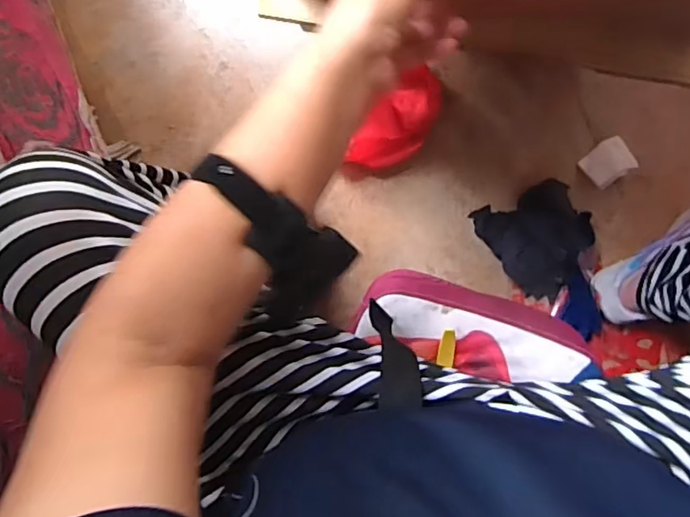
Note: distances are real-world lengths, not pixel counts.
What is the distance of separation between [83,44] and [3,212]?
58.9 centimetres

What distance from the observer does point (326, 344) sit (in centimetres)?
40.8

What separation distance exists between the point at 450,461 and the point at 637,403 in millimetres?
209

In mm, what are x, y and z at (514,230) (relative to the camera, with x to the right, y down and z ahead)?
(235, -39, 771)

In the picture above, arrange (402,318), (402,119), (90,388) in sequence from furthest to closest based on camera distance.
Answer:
1. (402,119)
2. (402,318)
3. (90,388)

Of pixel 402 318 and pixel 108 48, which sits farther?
pixel 108 48

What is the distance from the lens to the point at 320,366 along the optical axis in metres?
0.403

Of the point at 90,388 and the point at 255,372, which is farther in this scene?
the point at 255,372

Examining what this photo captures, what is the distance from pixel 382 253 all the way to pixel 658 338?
0.416 m

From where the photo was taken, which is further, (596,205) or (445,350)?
(596,205)

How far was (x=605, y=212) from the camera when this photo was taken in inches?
30.99

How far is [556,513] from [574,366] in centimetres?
30.1

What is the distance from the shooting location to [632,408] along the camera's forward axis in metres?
0.410

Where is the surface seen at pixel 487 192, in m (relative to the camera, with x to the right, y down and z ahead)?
(0.208, -0.096, 0.811)

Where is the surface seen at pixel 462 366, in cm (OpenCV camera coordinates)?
(11.3, 10.4, 53.9)

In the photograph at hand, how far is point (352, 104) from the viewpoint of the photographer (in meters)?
0.332

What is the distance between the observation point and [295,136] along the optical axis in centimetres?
31.4

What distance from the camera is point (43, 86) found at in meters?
0.620

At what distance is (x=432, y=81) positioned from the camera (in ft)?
2.481

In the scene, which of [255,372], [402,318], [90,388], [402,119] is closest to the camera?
[90,388]

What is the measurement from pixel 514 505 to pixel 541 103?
2.177 feet

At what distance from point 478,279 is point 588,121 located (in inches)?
10.71

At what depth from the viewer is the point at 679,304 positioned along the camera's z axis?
65.5 cm
